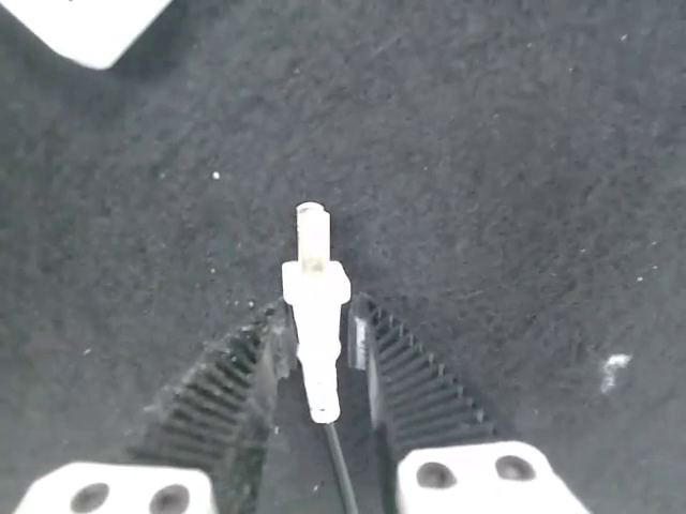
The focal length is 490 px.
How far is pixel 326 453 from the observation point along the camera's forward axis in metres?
0.135

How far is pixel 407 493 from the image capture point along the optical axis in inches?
2.81

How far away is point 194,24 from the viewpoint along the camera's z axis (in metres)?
0.105

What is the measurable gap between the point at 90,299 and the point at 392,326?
0.071m

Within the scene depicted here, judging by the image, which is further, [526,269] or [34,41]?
[526,269]

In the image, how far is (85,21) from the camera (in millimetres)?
90

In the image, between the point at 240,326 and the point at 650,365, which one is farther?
the point at 650,365

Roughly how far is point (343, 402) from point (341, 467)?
0.020m

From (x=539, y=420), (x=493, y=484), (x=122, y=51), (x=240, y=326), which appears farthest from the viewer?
(x=539, y=420)

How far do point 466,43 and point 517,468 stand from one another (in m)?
0.092

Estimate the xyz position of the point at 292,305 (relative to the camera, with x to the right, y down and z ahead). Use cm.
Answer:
(-1.1, 1.4, 11.7)

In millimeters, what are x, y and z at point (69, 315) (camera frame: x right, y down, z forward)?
(-62, 15, 114)

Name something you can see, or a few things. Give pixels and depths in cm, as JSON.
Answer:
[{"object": "white socket", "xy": [91, 26], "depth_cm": 9.1}, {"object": "small white two-prong plug", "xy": [318, 281], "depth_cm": 11.3}]

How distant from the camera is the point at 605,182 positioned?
0.131 meters

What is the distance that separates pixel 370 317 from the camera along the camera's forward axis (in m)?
0.115

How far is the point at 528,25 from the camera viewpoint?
11.8 centimetres

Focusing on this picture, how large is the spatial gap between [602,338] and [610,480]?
2.00 inches

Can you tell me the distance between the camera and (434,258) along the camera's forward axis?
12.7cm
